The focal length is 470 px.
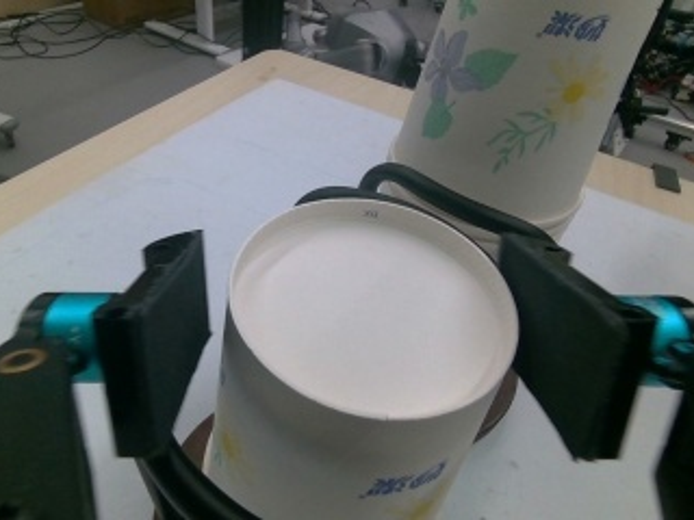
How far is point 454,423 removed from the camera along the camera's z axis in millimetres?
67

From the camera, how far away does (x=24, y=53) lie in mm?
1763

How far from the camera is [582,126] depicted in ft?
0.472

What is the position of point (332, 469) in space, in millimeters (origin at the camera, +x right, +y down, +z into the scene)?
(-2, 30, 68)

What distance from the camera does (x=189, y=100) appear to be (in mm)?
457

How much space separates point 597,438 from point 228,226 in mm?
265

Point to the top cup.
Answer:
[369,326]

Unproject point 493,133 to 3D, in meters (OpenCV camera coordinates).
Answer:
(0.043, -0.038, 0.145)

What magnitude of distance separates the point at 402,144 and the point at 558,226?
61mm

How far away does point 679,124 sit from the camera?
187.2cm

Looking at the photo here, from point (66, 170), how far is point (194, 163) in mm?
101

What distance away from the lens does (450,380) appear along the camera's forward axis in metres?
0.072

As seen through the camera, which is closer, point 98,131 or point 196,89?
point 196,89

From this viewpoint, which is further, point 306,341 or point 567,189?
point 567,189

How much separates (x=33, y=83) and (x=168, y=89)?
1.564ft

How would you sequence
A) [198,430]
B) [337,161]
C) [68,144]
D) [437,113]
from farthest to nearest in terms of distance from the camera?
[68,144] > [337,161] > [198,430] > [437,113]

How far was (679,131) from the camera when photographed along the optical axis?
1881mm

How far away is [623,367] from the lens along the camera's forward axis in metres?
0.071
